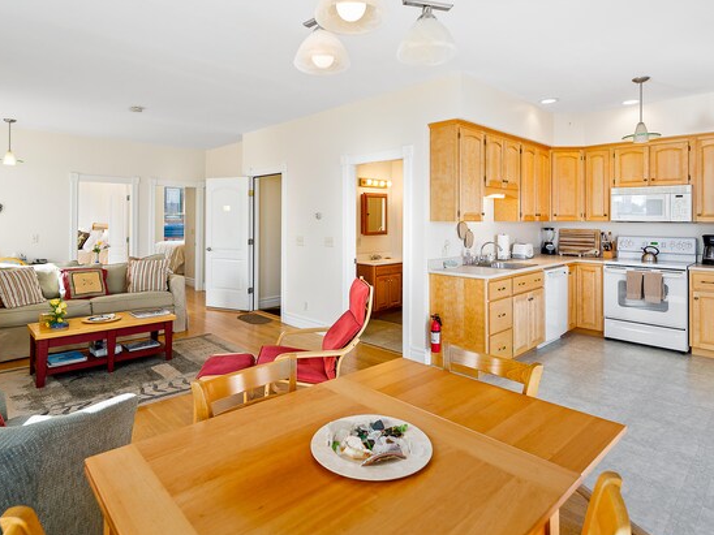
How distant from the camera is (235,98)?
4900 millimetres

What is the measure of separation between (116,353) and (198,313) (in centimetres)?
254

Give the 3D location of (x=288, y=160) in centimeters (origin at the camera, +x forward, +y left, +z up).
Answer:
(600, 94, 145)

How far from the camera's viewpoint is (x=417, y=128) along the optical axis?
4425 mm

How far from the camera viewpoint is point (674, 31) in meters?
3.36

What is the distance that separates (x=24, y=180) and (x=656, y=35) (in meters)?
7.72

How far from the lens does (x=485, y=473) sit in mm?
1127

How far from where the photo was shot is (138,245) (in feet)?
24.6

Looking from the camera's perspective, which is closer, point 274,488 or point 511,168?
point 274,488

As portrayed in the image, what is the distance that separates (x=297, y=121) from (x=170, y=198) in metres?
5.32

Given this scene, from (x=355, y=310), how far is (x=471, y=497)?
2.11 metres

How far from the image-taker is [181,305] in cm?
545

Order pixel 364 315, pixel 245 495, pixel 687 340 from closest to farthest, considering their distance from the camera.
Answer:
pixel 245 495 < pixel 364 315 < pixel 687 340

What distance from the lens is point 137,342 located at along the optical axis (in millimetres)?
4536

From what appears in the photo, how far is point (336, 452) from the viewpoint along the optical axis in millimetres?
1194

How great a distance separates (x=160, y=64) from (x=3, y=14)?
45.2 inches

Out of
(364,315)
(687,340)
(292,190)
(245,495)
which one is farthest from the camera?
(292,190)

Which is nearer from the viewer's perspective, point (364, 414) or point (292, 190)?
point (364, 414)

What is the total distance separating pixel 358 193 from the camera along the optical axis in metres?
6.63

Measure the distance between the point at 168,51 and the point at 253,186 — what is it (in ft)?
10.5

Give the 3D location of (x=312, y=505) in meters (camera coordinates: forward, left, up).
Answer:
(0.98, 0.10, -0.53)

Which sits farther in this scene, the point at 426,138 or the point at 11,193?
the point at 11,193

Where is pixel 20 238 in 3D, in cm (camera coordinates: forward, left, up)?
(633, 495, 42)
